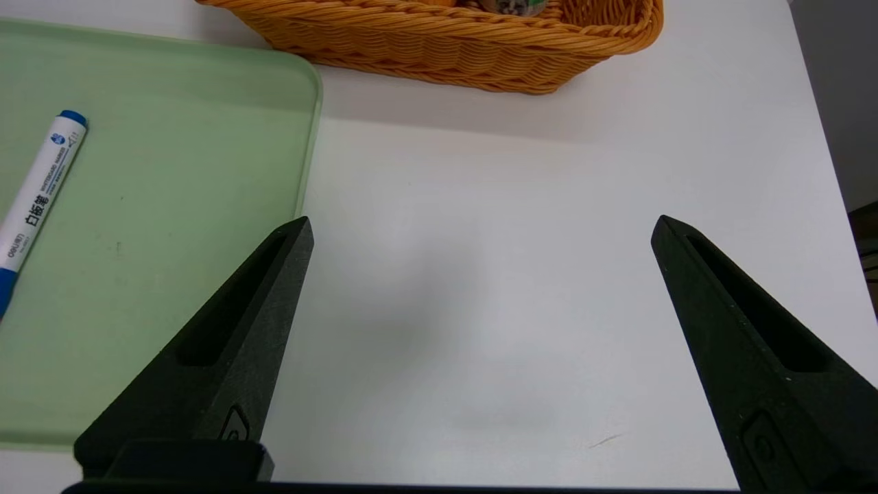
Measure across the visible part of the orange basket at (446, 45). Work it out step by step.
Real size: about 25.5 cm
Edge pixels: (273, 46), (646, 46)
Size in pixels = 646 - 273 = 373 px
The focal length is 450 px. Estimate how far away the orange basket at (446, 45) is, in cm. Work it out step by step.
Depth = focal length * real size / size in pixels = 450 * 25.5 / 373 = 30.8 cm
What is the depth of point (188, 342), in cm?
7.7
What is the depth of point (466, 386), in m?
0.267
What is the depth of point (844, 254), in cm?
32.7
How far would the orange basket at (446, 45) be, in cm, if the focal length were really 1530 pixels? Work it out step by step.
Depth = focal length * real size / size in pixels = 1530 * 25.5 / 373 = 104.6 cm
